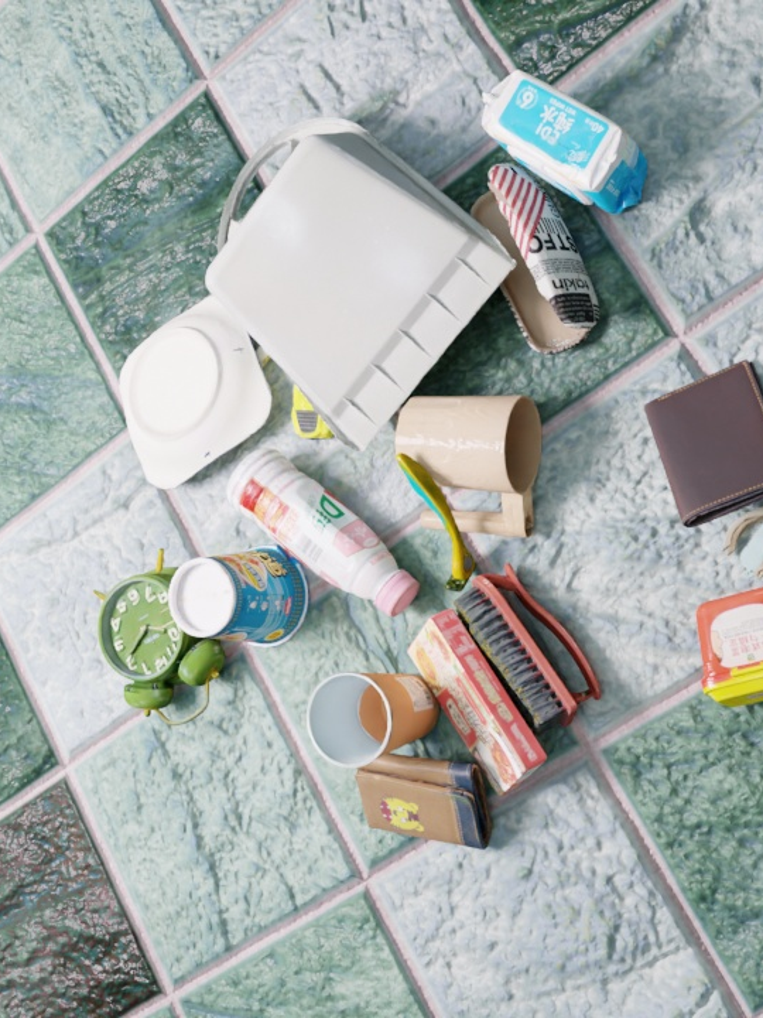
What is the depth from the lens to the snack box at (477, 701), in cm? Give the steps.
Edges: (425, 621), (525, 775)
Actual size across the line of sight ≈ 15.6 cm
Size in the image = √((525 − 425)² + (775 − 621)²) = 184 px
Focal length ≈ 1300 px
Depth = focal length × actual size ÷ size in the image = 1300 × 15.6 ÷ 184 = 110.2 cm
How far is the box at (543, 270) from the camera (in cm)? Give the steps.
Edges: (493, 165), (575, 345)
Actual size across the line of sight ≈ 17.0 cm
Size in the image = √((575 − 493)² + (345 − 165)²) = 198 px
Depth = focal length × actual size ÷ size in the image = 1300 × 17.0 ÷ 198 = 111.6 cm
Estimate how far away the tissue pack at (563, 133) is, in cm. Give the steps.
Edges: (483, 97), (642, 189)
Actual size across the line of sight ≈ 15.4 cm
Size in the image = √((642 − 483)² + (189 − 97)²) = 184 px
Depth = focal length × actual size ÷ size in the image = 1300 × 15.4 ÷ 184 = 108.8 cm
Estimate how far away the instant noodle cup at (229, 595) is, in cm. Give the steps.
Edges: (168, 595), (308, 595)
Actual size across the line of sight ≈ 12.8 cm
Size in the image = 308 − 168 = 140 px
Depth = focal length × actual size ÷ size in the image = 1300 × 12.8 ÷ 140 = 118.9 cm
